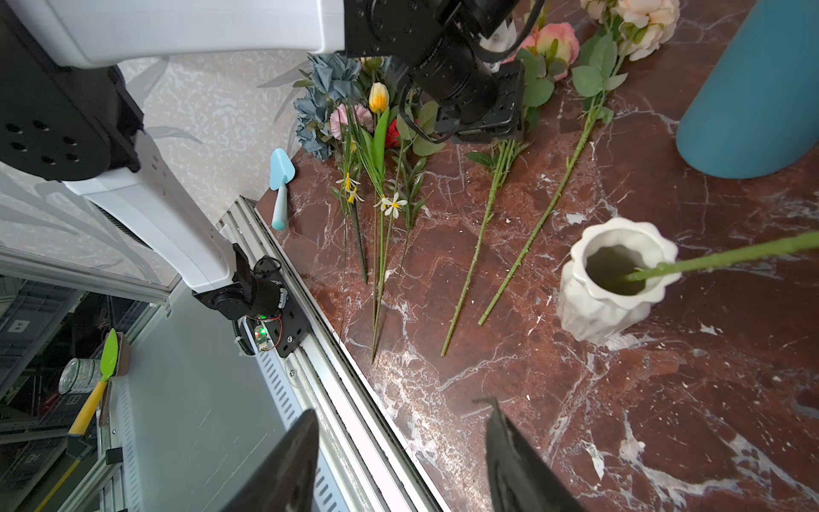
If a right-to-left scan line sweeps across the photo, does it pass the gripper after or before the stem at (493, 193)?
after

Does the white vase at (595, 313) fall short of being as close to the camera as the stem at (493, 193)?
no

If both were identical tools, which would look smaller to this wrist camera, the stem at (493, 193) or the white vase at (595, 313)?
the stem

